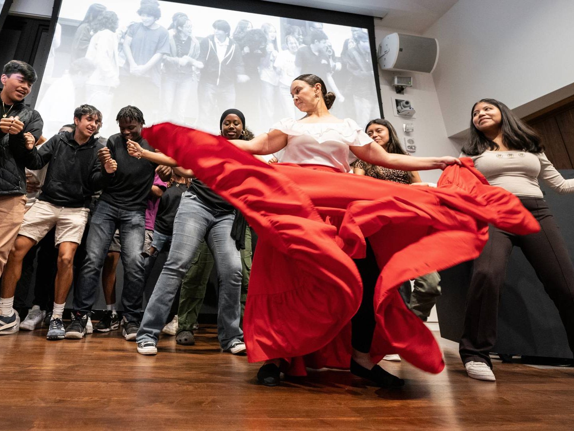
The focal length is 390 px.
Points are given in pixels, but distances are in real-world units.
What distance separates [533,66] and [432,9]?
67.8 inches

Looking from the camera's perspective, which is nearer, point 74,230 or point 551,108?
point 74,230

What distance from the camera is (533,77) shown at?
14.0 feet

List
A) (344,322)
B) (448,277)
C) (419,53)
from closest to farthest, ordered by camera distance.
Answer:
(344,322)
(448,277)
(419,53)

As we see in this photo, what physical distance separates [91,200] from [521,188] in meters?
2.74

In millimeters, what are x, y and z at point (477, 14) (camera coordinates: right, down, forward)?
(2395, -2518, 4998)

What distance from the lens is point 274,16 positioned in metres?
4.96

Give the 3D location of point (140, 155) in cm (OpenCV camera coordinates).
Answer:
(-73, -30, 196)

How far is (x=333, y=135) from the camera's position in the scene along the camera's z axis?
5.39 ft

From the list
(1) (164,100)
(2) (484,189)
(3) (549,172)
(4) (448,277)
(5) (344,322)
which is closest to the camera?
(5) (344,322)

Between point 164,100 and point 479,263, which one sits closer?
point 479,263

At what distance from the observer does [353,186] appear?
1509mm

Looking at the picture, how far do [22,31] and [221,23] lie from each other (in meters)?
2.24

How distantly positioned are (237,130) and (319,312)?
1.31 m

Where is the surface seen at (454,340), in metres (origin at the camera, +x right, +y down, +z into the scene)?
(1.10, 0.82, 2.61)

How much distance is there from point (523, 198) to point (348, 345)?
121cm

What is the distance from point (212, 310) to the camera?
3767mm

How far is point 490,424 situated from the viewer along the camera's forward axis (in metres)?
1.06

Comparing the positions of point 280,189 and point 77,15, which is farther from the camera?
point 77,15

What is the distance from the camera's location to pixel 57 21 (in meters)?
4.17

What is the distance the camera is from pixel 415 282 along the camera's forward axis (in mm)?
2511

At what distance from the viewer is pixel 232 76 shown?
4.56 meters

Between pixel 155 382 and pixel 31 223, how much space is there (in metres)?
1.70
